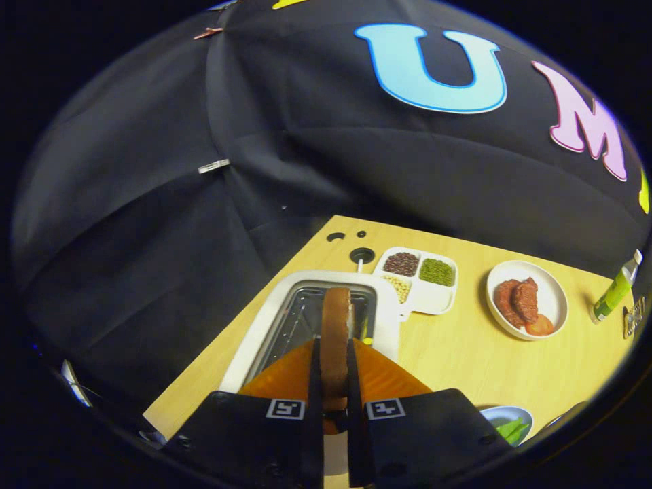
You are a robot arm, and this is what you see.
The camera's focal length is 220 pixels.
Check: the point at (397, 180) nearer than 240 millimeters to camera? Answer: no
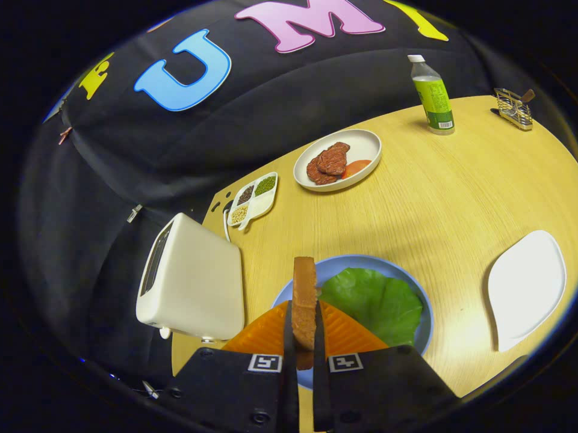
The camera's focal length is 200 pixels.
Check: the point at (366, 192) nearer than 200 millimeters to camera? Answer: no
